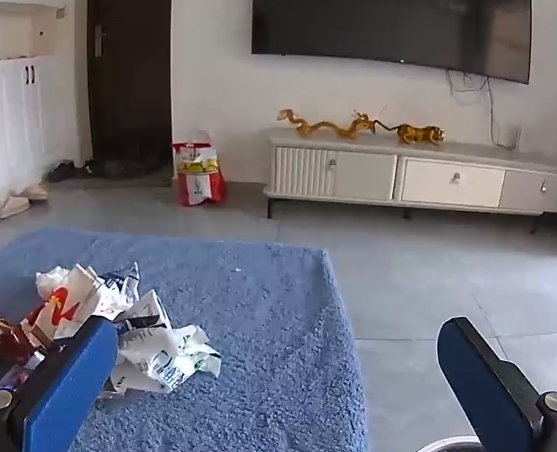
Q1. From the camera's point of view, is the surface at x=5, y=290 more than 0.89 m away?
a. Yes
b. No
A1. b

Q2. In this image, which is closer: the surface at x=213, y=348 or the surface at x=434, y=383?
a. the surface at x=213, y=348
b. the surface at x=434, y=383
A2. a

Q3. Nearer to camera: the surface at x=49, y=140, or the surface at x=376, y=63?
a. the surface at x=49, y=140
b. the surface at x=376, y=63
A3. b

